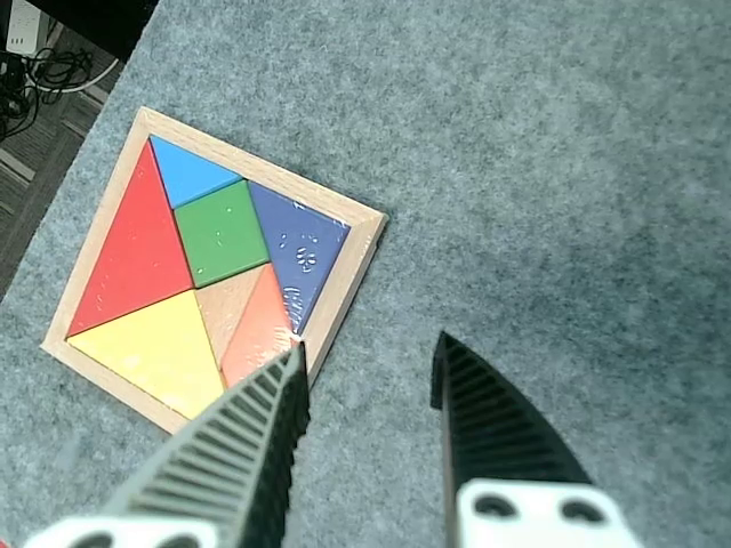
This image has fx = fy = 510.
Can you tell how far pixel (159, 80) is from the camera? 21.9 centimetres.
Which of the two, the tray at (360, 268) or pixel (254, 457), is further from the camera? The tray at (360, 268).
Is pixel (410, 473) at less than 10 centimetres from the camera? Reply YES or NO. NO.
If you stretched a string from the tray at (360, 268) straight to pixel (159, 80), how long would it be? 11.9 centimetres.
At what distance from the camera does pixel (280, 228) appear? 20.1 centimetres.
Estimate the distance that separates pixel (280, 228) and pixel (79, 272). 9.6 centimetres.
